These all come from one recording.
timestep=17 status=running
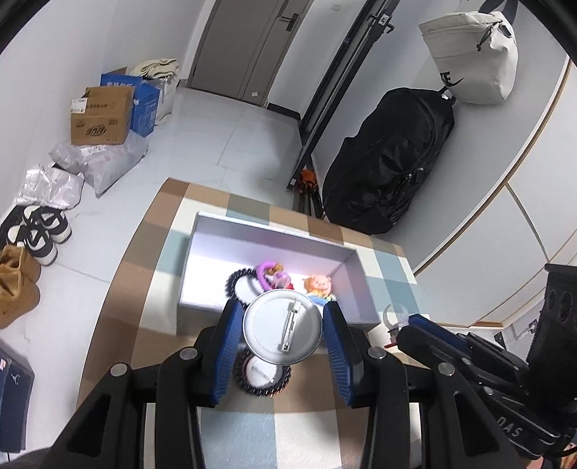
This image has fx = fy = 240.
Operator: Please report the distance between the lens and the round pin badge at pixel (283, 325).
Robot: About 118 mm
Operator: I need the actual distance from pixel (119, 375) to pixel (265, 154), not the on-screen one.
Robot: About 1504 mm
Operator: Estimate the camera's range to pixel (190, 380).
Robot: About 61 mm
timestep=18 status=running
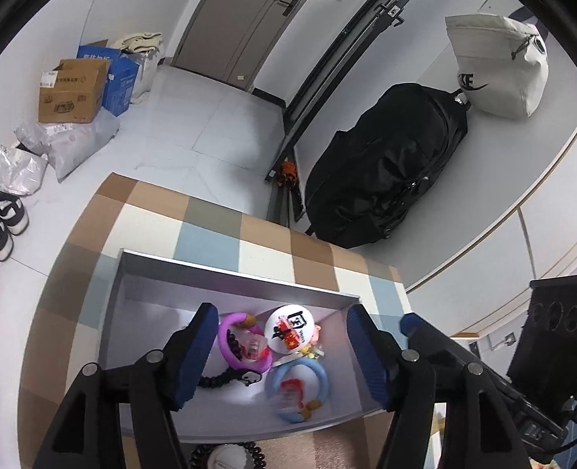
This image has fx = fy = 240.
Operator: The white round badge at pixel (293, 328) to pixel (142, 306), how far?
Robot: About 117 mm
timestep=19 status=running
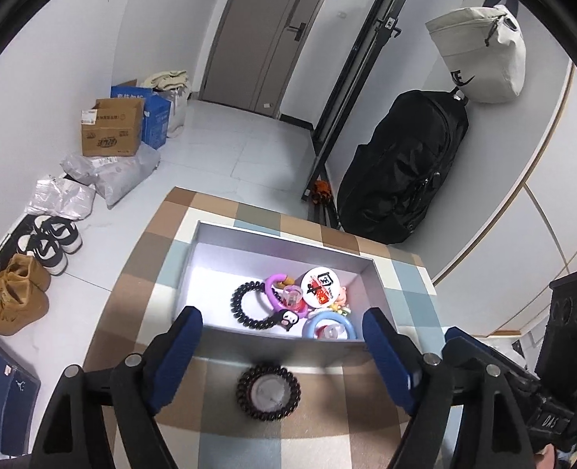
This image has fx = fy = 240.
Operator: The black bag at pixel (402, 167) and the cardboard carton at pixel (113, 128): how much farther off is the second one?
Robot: About 232 mm
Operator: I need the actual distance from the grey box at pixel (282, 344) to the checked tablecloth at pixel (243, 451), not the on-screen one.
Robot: About 94 mm
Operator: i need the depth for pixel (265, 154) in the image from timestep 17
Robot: About 1451 mm
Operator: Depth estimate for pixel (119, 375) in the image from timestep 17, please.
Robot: About 54 mm
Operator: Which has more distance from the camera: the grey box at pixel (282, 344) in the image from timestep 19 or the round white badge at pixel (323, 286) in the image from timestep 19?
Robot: The round white badge
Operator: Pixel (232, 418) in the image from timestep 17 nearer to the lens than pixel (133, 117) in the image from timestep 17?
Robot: Yes
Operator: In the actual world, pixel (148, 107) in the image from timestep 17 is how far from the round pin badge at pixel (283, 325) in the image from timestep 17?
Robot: About 1296 mm
